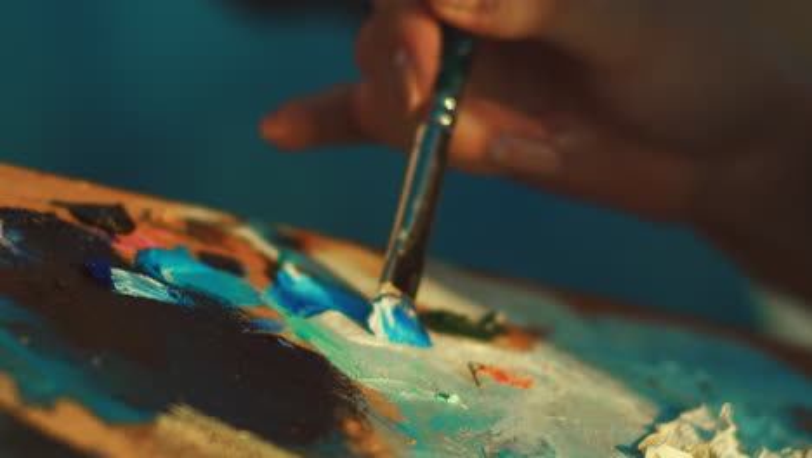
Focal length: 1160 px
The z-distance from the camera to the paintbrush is twelve inches.
